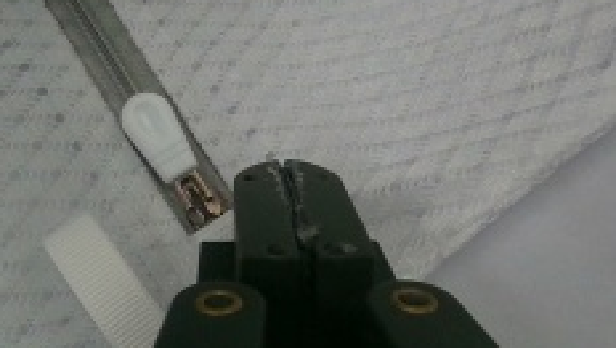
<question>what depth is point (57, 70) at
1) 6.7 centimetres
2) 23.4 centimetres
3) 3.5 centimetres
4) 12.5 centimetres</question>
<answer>4)</answer>
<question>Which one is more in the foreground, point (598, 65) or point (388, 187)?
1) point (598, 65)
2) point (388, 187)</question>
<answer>2)</answer>
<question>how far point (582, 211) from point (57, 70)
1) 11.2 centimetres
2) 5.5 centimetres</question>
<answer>1)</answer>
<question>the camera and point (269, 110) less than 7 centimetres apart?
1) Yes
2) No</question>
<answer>2)</answer>
